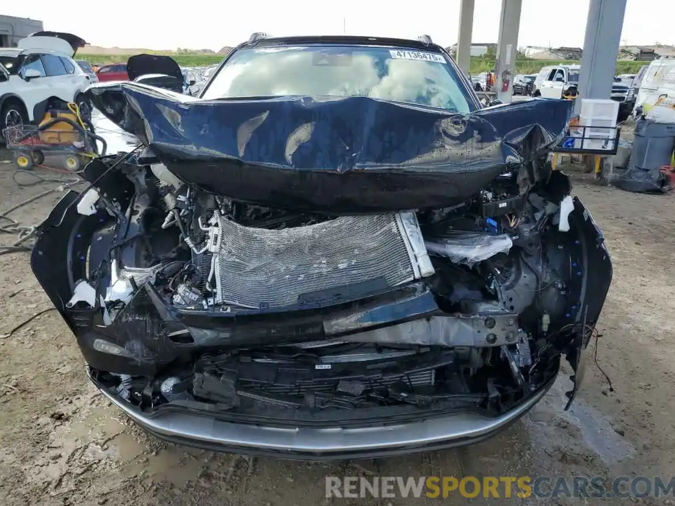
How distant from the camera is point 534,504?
2276 mm

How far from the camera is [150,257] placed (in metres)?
2.61

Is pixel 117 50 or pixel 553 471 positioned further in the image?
pixel 117 50

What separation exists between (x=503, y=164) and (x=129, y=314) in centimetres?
169

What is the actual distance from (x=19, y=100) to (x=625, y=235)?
35.0 feet

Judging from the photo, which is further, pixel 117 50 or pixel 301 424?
pixel 117 50

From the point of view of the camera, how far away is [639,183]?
838 cm

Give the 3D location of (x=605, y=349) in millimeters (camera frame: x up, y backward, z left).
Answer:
(-651, -3535, -1804)

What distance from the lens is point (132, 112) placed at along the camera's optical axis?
2.39m

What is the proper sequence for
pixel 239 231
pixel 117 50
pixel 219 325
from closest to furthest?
pixel 219 325, pixel 239 231, pixel 117 50

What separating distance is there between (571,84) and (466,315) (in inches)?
743

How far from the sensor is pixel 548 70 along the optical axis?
69.2 feet

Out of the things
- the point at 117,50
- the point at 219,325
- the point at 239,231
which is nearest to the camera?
the point at 219,325

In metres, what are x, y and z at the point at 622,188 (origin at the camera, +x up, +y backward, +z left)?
(1.05, -8.53, -4.65)

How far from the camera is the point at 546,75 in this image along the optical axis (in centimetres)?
2104

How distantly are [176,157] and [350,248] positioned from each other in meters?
0.85

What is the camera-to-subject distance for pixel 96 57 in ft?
143

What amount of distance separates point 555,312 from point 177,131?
195 centimetres

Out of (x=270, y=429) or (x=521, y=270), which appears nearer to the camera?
(x=270, y=429)

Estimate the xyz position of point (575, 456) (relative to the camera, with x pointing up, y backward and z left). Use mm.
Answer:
(-991, -2563, -1160)

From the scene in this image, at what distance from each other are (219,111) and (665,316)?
12.1ft

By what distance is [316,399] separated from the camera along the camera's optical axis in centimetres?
213

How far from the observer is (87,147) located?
795 centimetres
